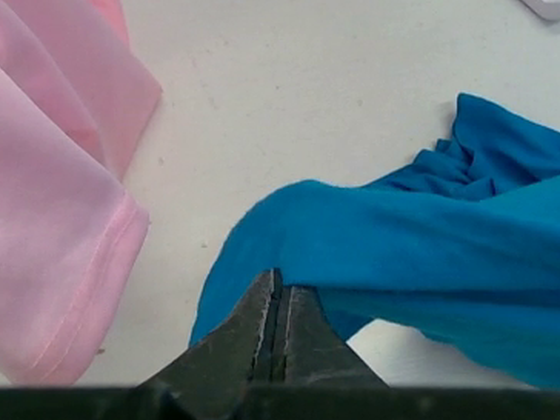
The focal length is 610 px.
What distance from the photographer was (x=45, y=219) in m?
0.206

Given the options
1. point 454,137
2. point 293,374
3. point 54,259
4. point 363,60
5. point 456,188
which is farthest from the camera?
point 363,60

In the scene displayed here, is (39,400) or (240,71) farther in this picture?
(240,71)

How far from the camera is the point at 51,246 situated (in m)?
0.208

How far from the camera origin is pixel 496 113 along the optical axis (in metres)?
0.439

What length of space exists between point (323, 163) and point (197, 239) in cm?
11.4

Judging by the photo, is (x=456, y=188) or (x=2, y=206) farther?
(x=456, y=188)

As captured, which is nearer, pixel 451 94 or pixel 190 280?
pixel 190 280

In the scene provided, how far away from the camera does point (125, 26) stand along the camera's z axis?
1.761 ft

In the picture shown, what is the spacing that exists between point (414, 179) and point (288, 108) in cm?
12.2

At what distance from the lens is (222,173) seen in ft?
1.579

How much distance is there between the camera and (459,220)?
15.6 cm

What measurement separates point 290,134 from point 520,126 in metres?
0.176

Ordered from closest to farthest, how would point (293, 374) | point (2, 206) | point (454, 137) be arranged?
point (293, 374), point (2, 206), point (454, 137)

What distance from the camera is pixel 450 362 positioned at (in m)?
0.412

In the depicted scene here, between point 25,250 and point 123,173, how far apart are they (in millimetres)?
291

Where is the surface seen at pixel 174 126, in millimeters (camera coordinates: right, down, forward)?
(-86, -68, 500)

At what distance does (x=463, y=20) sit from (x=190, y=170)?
0.265 meters

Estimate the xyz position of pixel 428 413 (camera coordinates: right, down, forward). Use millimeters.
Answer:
(8, 11, 34)

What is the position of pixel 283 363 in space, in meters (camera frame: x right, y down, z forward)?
(0.001, 0.023, 0.090)

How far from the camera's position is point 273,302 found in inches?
4.79

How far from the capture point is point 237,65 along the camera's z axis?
516mm

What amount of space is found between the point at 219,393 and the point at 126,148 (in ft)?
1.368
